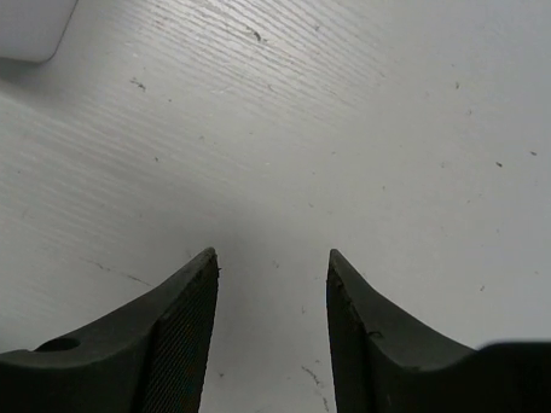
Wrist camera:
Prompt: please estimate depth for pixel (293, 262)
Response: 0.26 meters.

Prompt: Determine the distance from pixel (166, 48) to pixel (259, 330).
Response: 0.15 meters.

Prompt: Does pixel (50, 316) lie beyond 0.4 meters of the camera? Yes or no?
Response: No.

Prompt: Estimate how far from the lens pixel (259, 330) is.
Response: 0.26 meters.

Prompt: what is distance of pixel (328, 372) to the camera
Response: 0.27 meters.

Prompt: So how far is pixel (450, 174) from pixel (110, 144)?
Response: 0.18 meters.

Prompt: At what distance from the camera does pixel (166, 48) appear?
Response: 0.23 meters.

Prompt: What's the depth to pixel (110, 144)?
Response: 0.23 meters.

